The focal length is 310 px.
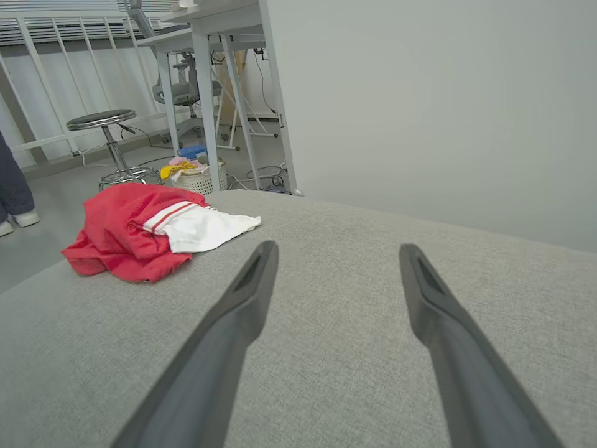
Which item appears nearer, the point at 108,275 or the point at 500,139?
the point at 108,275

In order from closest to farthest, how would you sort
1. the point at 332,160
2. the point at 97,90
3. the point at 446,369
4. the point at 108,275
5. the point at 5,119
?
the point at 446,369, the point at 108,275, the point at 332,160, the point at 5,119, the point at 97,90

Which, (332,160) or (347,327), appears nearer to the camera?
(347,327)

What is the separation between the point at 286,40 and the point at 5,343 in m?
0.712

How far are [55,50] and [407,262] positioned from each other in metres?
3.519

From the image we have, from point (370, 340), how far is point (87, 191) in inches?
101.02

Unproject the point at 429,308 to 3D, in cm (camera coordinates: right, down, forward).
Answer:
(3.4, 2.2, 7.6)

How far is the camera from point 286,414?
0.208 m

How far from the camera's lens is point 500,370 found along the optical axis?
5.8 centimetres

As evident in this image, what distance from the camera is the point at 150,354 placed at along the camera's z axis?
28.2 cm

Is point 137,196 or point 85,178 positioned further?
point 85,178

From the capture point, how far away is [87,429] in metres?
0.236

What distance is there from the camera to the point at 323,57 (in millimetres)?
651

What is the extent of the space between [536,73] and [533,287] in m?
0.364

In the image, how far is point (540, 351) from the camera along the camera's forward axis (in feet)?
0.677

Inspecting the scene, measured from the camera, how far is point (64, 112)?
2.712 meters

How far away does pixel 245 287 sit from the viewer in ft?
0.290

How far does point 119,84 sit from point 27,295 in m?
3.177

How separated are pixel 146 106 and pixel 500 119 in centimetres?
338.3

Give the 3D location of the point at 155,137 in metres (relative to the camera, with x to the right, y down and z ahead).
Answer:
(-1.382, -0.836, 3.064)

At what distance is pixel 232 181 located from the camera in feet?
5.947

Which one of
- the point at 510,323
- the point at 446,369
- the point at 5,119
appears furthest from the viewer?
the point at 5,119

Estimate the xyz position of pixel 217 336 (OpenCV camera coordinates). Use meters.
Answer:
(-0.019, 0.026, 0.073)
